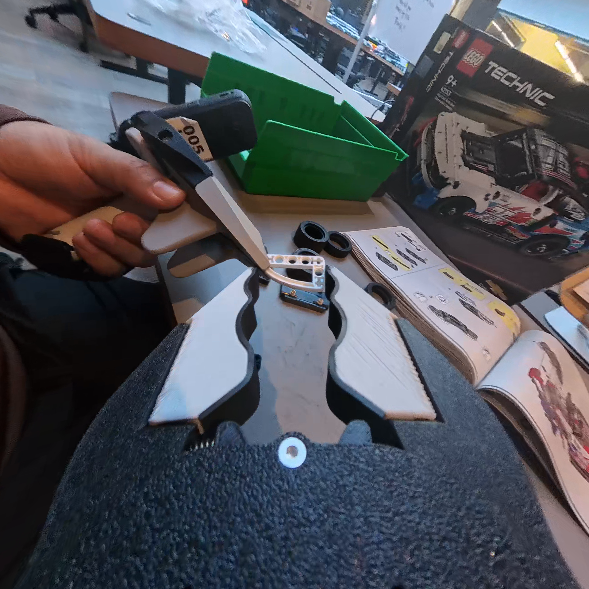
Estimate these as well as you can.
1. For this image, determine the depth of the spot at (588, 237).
334 millimeters.
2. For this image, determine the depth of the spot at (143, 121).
158 millimeters.
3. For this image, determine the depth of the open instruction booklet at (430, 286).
354 millimeters.
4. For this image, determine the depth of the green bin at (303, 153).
336 millimeters.
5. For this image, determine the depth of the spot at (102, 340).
264 millimeters.
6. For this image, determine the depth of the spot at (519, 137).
377 millimeters.
